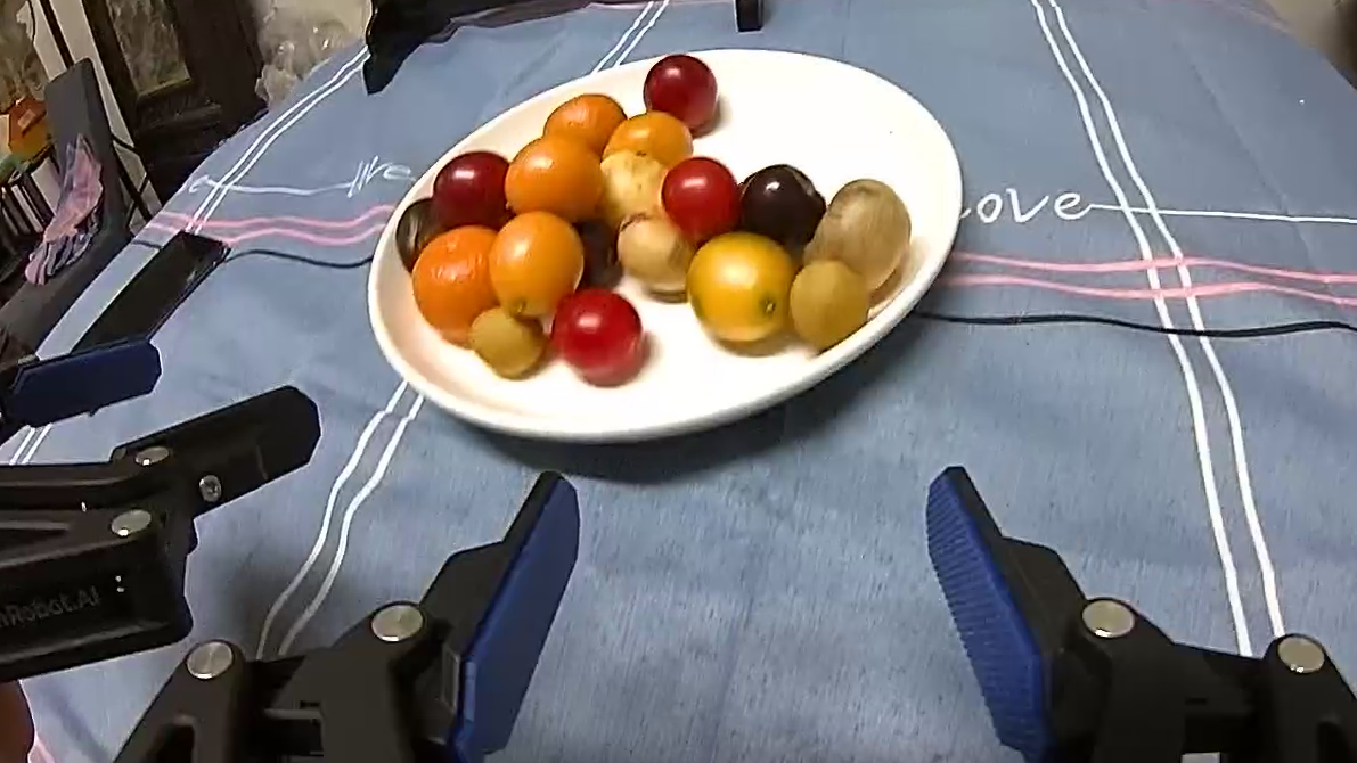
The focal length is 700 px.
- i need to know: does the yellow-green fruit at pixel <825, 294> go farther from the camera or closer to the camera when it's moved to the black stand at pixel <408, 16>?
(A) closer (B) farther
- (B) farther
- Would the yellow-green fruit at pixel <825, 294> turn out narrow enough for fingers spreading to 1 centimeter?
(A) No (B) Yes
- (A) No
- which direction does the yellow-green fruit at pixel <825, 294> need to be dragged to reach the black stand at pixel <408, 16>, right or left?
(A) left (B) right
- (A) left
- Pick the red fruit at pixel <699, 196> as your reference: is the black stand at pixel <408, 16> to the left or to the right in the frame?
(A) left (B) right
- (A) left
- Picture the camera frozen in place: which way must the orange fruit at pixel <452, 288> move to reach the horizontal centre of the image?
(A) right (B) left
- (A) right
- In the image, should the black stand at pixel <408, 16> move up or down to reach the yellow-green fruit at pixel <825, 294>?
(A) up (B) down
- (B) down
